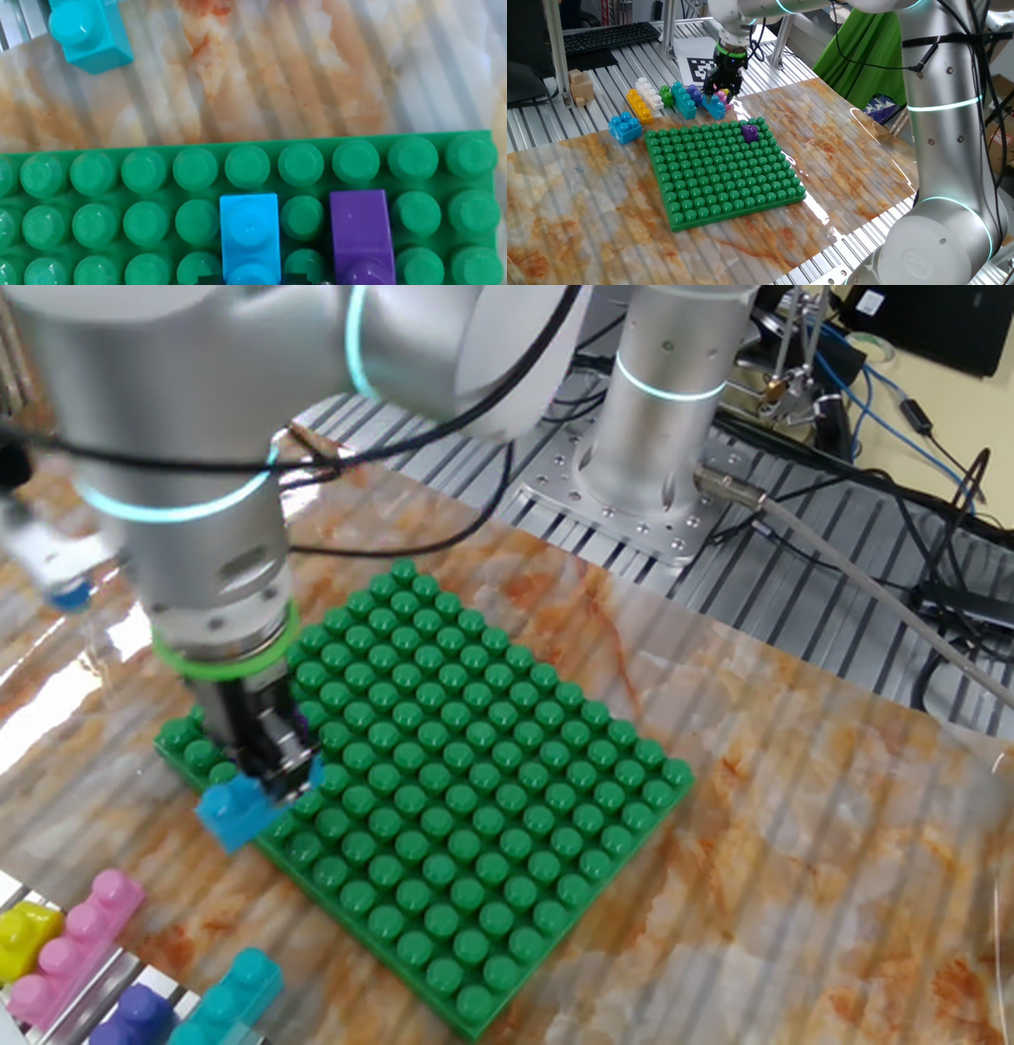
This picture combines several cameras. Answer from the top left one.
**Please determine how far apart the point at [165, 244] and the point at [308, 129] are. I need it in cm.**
~14.2 cm

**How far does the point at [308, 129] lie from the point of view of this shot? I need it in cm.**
~32.7 cm

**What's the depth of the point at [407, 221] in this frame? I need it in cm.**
~20.1 cm

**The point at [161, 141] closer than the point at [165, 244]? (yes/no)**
no

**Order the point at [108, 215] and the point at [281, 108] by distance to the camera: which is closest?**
the point at [108, 215]

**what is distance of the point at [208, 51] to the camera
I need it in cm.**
~33.7 cm

